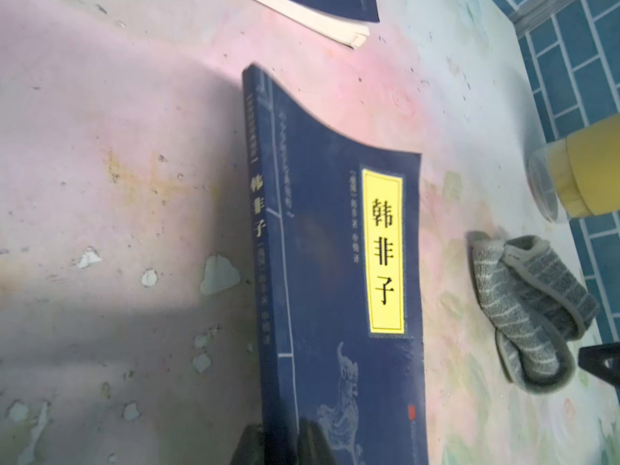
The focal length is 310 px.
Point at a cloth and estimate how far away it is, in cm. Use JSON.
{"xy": [535, 301], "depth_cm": 28.6}
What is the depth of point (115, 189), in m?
0.13
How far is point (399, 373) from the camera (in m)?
0.17
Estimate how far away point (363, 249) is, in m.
0.17
